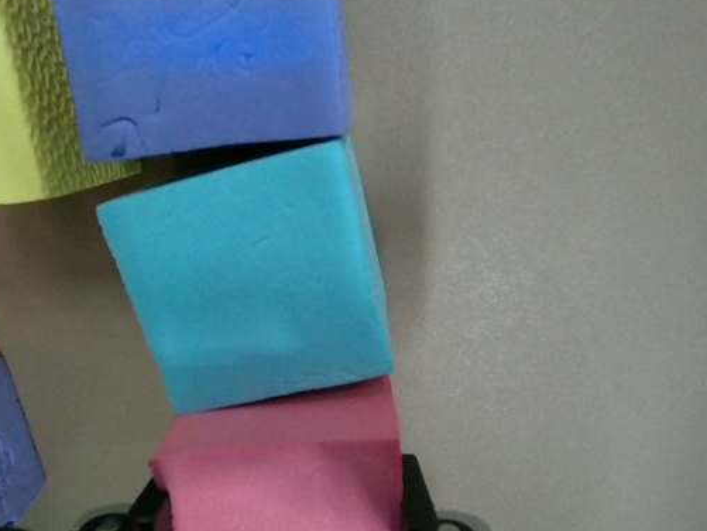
[request] From this vantage point, how far off is the red block seen at (x=281, y=510)?
A: 12 centimetres B: 4 centimetres C: 7 centimetres
[reply] A
[request] From this vantage point, how far off is the surface at (x=195, y=439)?
A: 13 centimetres B: 22 centimetres
[reply] A
[request] From this vantage point, how far off is the light blue block seen at (x=246, y=290)?
A: 43 centimetres B: 13 centimetres C: 24 centimetres
[reply] B
[request] From this vantage point, how far off is the surface at (x=85, y=427)?
A: 85 centimetres B: 11 centimetres C: 21 centimetres D: 42 centimetres
[reply] C
